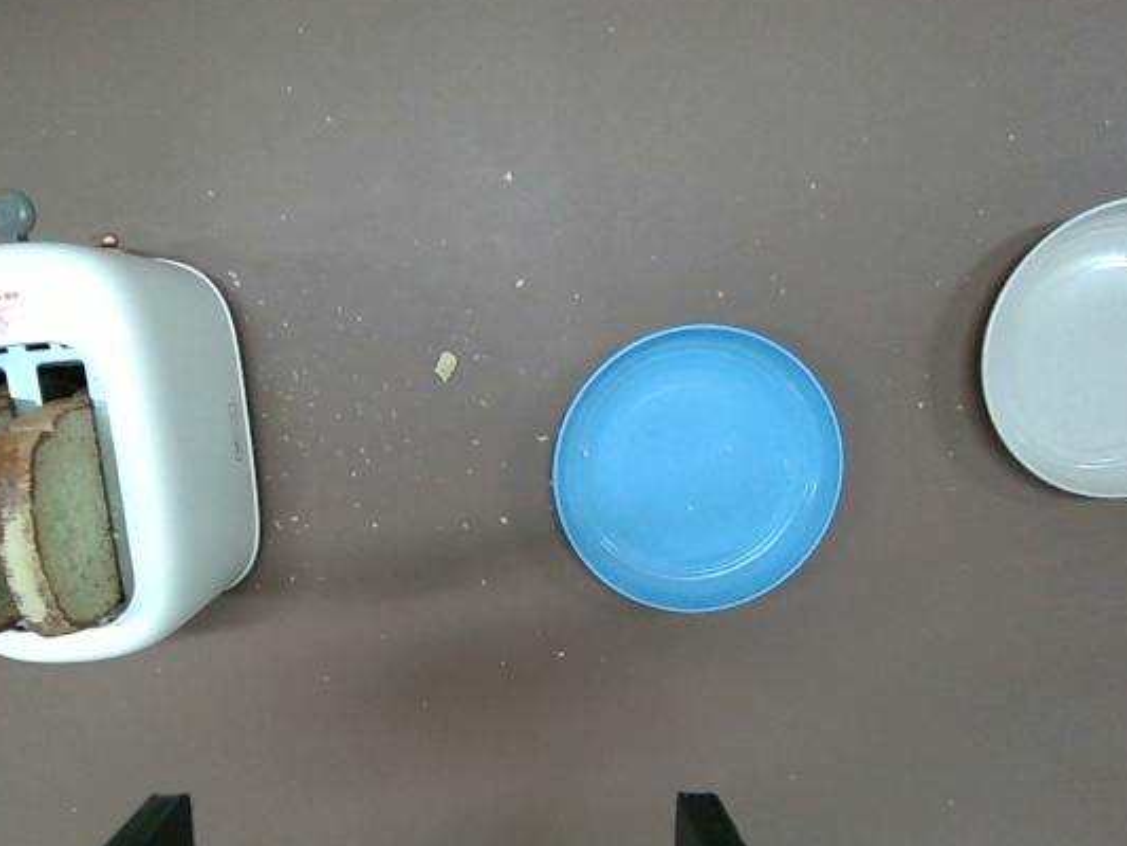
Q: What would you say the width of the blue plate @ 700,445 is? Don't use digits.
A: twenty centimetres
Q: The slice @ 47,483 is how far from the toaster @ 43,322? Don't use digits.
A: nine centimetres
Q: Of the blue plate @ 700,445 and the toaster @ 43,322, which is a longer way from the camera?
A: the blue plate
